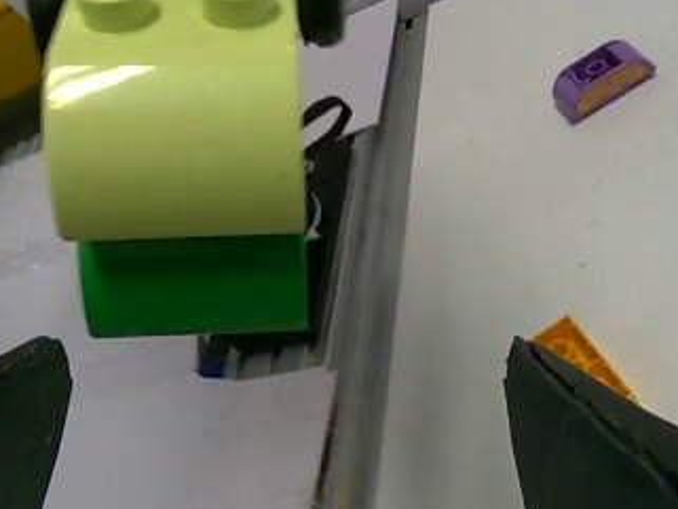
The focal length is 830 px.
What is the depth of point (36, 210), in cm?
96.2
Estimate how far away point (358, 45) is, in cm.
79.1
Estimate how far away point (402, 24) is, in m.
0.796
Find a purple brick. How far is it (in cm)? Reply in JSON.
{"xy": [609, 70], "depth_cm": 55.0}
